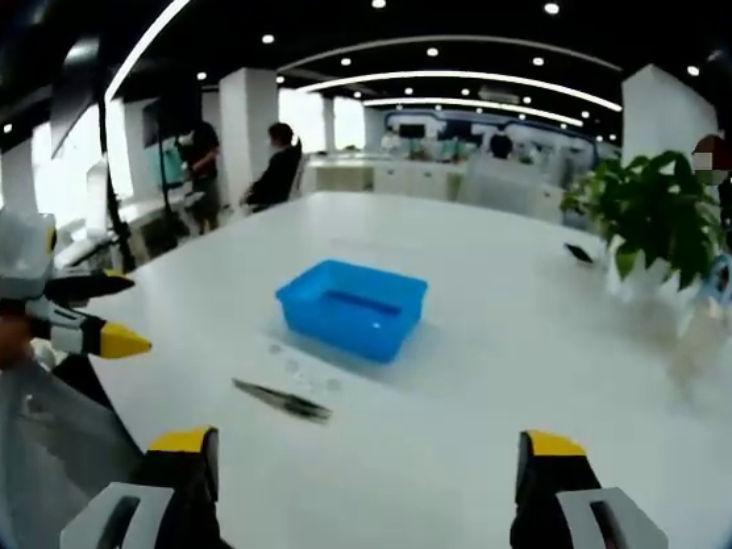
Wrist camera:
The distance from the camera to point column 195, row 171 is 202.9 centimetres.
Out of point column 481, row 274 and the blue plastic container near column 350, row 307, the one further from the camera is point column 481, row 274.
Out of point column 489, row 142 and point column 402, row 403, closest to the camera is point column 402, row 403.
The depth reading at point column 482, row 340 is 33.4 centimetres.
